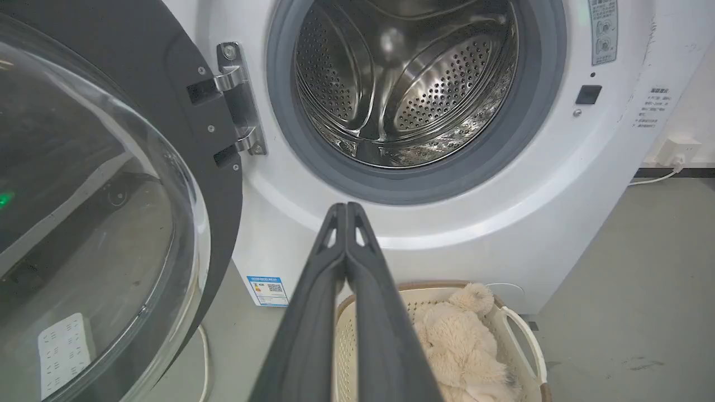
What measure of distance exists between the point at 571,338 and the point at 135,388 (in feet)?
2.36

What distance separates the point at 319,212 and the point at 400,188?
0.444 feet

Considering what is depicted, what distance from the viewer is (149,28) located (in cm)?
21.3

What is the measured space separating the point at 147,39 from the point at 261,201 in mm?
242

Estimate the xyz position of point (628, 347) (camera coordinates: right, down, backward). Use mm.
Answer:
(558, 312, -512)

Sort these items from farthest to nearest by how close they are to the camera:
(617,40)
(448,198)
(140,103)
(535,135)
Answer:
(448,198), (535,135), (617,40), (140,103)

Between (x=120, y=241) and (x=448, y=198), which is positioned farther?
(x=448, y=198)

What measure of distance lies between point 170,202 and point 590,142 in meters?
0.48

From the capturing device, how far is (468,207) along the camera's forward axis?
0.41m

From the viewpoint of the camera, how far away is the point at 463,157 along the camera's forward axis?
41.1cm

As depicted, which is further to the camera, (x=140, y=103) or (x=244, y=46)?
(x=244, y=46)

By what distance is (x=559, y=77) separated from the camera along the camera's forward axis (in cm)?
28.9

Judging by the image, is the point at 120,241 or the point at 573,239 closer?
the point at 120,241

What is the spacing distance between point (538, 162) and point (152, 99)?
44.0 cm

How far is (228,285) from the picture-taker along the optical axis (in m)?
0.68

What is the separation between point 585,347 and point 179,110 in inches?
31.03

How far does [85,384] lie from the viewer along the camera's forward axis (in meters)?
0.23

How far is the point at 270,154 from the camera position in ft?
1.26

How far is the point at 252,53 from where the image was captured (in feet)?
1.00

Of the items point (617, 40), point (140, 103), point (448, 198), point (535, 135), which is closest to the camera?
point (140, 103)

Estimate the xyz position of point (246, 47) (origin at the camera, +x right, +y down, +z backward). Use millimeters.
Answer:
(-120, -165, -301)

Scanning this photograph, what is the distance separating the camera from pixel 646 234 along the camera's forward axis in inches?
28.57

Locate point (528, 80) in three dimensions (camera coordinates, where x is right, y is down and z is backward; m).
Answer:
(0.206, -0.134, -0.311)
